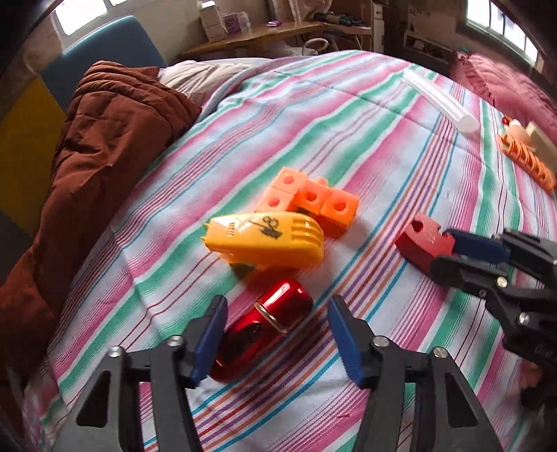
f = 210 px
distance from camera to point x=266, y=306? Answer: The camera is 10.6 cm from point x=266, y=306.
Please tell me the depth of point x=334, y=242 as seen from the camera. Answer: Approximately 14.1 cm.
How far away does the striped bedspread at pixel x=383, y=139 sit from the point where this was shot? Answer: It's roughly 17.7 cm from the lens.
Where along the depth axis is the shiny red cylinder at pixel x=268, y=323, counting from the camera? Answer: The shiny red cylinder at pixel x=268, y=323 sits about 10.3 cm away.
